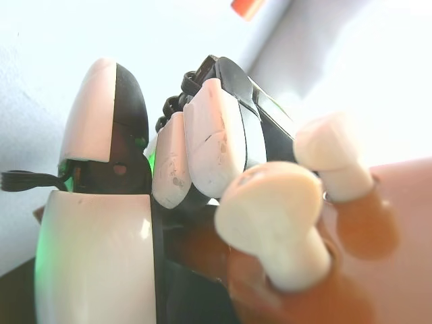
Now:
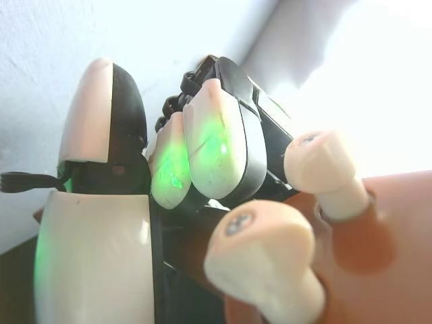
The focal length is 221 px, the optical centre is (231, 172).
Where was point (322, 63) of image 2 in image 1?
[323, 76]
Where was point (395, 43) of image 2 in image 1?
[394, 55]
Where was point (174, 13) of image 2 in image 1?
[181, 39]
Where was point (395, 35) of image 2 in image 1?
[395, 48]
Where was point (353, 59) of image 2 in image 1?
[354, 71]
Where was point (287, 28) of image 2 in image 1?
[288, 43]
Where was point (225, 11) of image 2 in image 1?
[228, 33]
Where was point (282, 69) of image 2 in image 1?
[284, 83]
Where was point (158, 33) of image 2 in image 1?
[166, 58]
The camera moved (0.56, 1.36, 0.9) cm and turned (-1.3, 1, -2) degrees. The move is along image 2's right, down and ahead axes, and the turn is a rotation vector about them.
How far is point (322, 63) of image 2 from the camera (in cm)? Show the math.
Same point in image 1: (323, 76)
Lens distortion: small
With the camera's turn undone = (323, 76) rotated by (1.3, -1, 2) degrees = (323, 74)
Parallax in y = 74 - 63 = 11 px
Pixels from centre = 74 - 172 = -98 px
Depth = (focal length * move down - pixels from centre * move ahead) / parallax = (221 * 1.36 - (-98) * 0.9) / 11 = (300.56 - (-88.2)) / 11 = 388.76 / 11 = 35.3 cm
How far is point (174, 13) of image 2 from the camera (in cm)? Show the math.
Same point in image 1: (181, 39)
Lens distortion: small
With the camera's turn undone = (181, 39) rotated by (1.3, -1, 2) degrees = (181, 30)
Parallax in y = 30 - 13 = 17 px
Pixels from centre = 30 - 172 = -142 px
Depth = (focal length * move down - pixels from centre * move ahead) / parallax = (221 * 1.36 - (-142) * 0.9) / 17 = (300.56 - (-127.8)) / 17 = 428.36 / 17 = 25.2 cm
